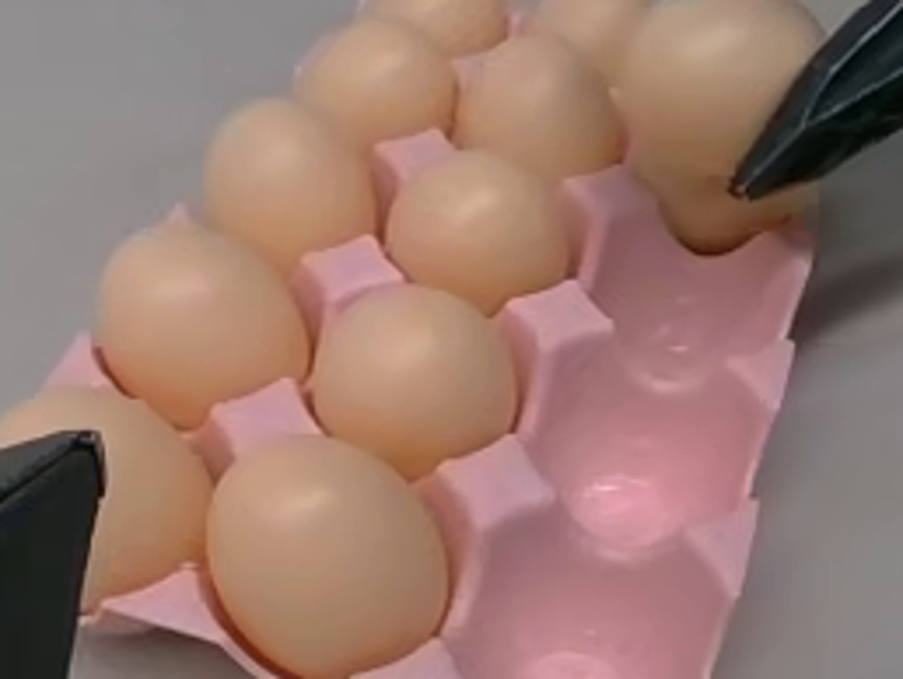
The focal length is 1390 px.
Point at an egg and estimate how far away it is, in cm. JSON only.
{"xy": [330, 565], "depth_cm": 22.0}
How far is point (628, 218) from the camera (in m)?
0.29
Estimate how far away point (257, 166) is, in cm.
29.1
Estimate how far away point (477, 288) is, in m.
0.28
